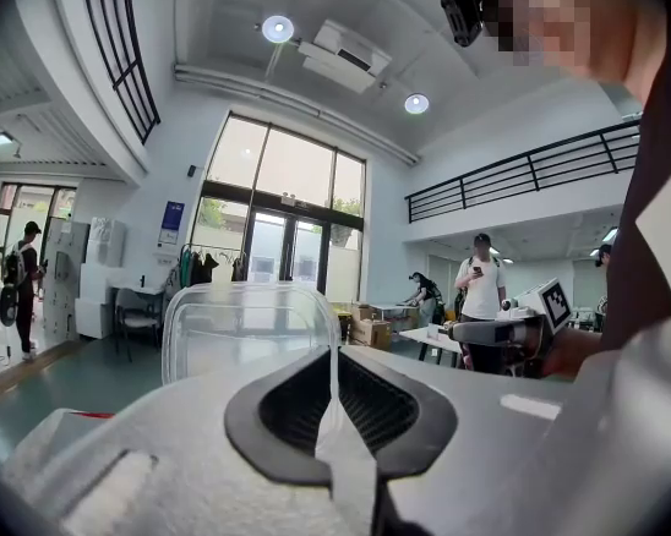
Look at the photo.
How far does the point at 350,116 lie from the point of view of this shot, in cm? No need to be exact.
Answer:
355 cm
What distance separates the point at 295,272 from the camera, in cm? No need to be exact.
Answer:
355 cm
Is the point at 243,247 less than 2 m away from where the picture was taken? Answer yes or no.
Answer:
no
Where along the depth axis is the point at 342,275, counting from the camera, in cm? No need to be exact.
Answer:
409 cm
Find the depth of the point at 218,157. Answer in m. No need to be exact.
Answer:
2.77 m
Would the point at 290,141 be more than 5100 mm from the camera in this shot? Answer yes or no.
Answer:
no
